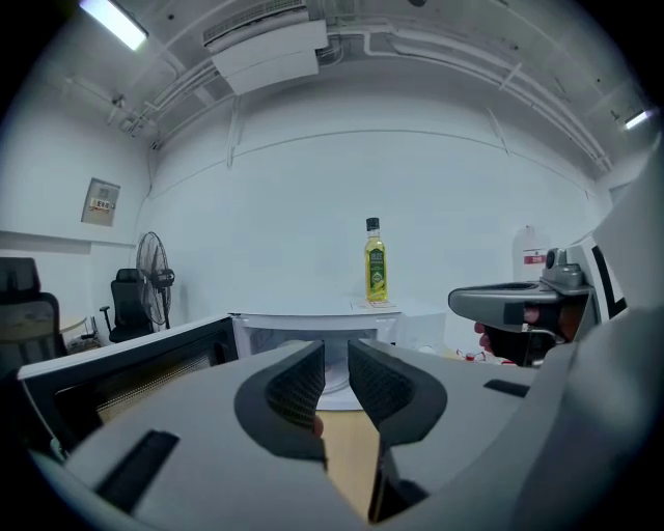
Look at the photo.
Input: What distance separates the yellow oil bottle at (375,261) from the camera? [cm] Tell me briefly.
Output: The yellow oil bottle at (375,261) appears at a camera distance of 36.4 cm.
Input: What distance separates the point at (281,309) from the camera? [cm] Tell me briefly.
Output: The point at (281,309) appears at a camera distance of 31.7 cm.
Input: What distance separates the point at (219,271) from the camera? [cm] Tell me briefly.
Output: The point at (219,271) appears at a camera distance of 111.1 cm.
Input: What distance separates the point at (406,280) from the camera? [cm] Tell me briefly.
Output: The point at (406,280) appears at a camera distance of 93.7 cm.
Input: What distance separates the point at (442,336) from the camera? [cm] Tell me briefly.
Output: The point at (442,336) appears at a camera distance of 23.7 cm.
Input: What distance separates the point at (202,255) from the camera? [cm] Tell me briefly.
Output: The point at (202,255) appears at a camera distance of 114.0 cm.
